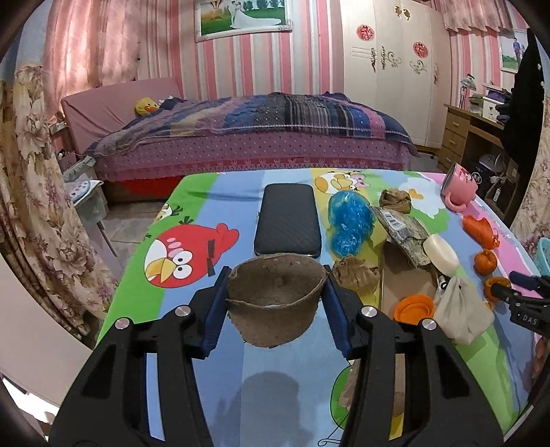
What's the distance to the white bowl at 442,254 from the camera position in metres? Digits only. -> 0.188
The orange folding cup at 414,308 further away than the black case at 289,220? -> No
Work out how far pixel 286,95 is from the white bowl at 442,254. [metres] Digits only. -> 2.432
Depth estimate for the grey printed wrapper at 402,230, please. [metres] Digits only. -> 0.213
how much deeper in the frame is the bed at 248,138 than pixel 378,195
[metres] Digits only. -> 0.667
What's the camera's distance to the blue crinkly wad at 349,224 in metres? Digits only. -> 0.241
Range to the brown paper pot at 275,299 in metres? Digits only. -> 0.128
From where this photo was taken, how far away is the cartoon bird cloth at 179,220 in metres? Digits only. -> 0.314
